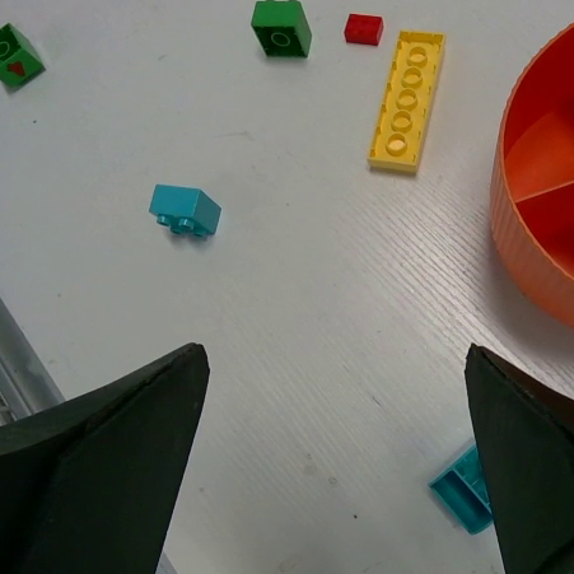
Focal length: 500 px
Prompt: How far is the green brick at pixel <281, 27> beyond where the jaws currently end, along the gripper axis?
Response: Roughly 26 centimetres.

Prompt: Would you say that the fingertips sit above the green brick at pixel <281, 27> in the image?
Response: No.

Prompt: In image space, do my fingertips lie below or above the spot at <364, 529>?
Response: In the picture, the fingertips are above the spot at <364, 529>.

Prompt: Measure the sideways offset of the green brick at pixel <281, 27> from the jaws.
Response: About 5 centimetres to the left.

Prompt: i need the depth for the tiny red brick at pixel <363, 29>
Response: Estimated at 34 centimetres.

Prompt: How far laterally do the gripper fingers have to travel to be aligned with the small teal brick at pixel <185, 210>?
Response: Roughly 10 centimetres to the left for the small teal brick at pixel <185, 210>.

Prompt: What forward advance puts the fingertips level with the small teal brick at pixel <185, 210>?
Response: Estimated 16 centimetres.

